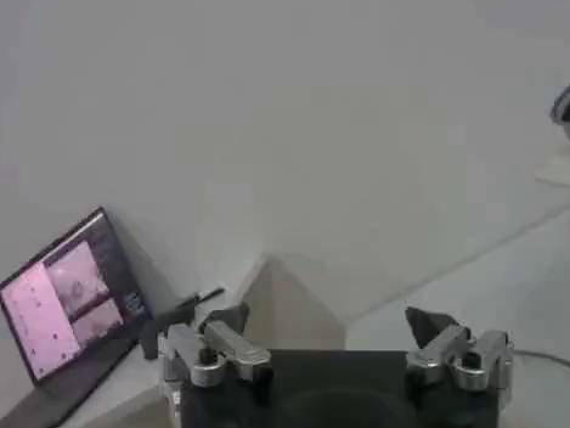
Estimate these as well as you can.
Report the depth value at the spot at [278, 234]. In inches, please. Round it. Approx. 30 in
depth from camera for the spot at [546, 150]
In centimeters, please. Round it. Approx. 60 cm
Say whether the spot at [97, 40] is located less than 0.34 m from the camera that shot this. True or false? False
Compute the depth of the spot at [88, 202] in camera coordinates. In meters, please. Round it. Approx. 0.82 m
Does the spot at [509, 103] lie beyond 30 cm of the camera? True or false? True
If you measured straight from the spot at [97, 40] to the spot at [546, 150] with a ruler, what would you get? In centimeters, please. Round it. Approx. 77 cm
